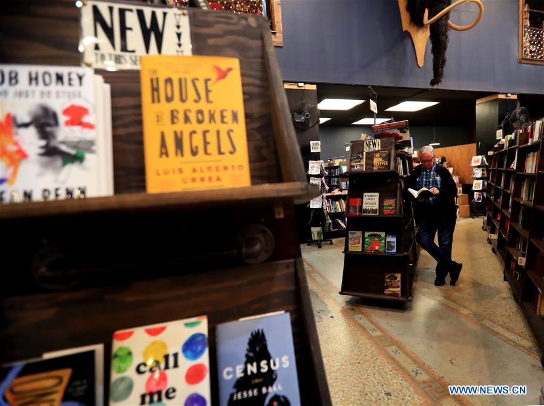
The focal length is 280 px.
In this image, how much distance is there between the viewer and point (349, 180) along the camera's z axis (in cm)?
299

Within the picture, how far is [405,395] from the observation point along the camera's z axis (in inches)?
69.1

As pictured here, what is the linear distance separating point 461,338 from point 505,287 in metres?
1.45

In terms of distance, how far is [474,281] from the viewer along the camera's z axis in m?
3.47

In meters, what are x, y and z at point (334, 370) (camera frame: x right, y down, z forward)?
(0.45, 1.22, 2.02)

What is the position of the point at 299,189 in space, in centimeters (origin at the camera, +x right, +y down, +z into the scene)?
(5, -2, 49)

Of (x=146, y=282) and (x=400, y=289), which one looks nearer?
(x=146, y=282)

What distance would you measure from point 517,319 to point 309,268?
2391mm

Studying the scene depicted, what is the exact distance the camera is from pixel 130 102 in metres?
0.64

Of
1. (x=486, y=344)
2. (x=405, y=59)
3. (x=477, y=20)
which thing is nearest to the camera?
(x=486, y=344)

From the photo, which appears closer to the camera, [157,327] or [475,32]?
[157,327]

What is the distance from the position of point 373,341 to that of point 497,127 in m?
6.57

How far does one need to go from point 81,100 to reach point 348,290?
306cm

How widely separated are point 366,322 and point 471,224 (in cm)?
587

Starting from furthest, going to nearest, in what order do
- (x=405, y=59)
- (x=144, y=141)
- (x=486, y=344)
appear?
(x=405, y=59) → (x=486, y=344) → (x=144, y=141)

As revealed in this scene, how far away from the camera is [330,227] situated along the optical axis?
6129 mm

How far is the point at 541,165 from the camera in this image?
2365 mm

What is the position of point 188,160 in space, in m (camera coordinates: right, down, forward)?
(-0.17, -0.09, 0.58)

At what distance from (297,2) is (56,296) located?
540 centimetres

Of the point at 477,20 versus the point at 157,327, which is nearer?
the point at 157,327

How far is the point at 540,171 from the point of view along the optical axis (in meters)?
2.35

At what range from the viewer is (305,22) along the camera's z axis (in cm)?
466

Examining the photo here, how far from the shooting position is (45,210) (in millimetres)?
396
